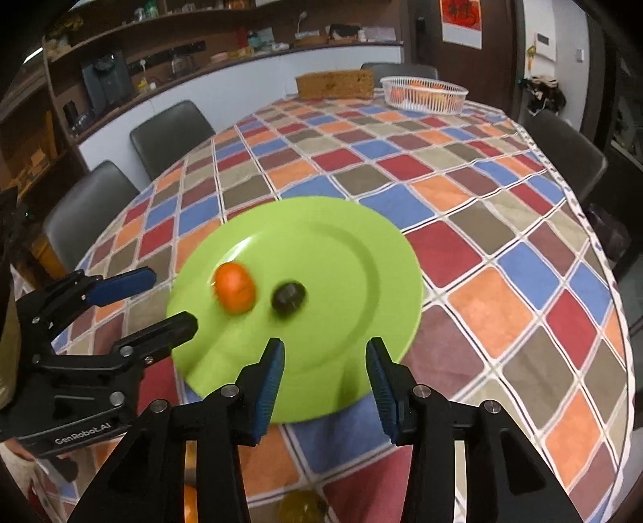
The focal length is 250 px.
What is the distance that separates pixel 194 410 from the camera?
70 millimetres

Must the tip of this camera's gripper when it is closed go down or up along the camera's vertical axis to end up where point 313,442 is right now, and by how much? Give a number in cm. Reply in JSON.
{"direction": "down", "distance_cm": 7.1}

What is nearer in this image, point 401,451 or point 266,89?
point 401,451

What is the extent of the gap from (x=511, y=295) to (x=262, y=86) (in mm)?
1807

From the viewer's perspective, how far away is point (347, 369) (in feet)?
0.494

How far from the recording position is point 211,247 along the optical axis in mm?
237

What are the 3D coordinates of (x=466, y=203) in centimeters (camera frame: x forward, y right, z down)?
(26.2, 17.5, -9.2)

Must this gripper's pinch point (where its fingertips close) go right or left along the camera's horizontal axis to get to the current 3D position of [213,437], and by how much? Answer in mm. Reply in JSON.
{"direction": "left", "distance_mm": 33}

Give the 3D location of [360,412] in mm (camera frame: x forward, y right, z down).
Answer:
(145, 23, 89)

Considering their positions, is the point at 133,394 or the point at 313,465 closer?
the point at 133,394

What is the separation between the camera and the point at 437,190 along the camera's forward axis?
281mm

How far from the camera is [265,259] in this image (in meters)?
0.233

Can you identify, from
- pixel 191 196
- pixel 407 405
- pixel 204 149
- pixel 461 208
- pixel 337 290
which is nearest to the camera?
pixel 407 405

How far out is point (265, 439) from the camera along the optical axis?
0.454 ft

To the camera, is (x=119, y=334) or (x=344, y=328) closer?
(x=344, y=328)

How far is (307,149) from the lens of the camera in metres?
0.396

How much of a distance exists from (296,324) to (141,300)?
19.8cm

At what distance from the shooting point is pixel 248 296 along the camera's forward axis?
0.188 meters

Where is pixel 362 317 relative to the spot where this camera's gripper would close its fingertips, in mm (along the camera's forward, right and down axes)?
(52, 26, -7)

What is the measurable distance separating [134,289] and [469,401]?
253 millimetres

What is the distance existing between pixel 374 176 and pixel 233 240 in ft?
0.664

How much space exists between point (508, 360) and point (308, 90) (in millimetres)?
890

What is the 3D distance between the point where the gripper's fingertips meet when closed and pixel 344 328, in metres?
0.051

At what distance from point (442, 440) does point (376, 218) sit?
0.202m

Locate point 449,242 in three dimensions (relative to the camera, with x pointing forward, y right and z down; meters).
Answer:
(0.226, 0.124, -0.035)

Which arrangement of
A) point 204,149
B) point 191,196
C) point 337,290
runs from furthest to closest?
point 204,149 → point 191,196 → point 337,290

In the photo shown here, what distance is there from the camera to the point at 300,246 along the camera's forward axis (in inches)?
9.32
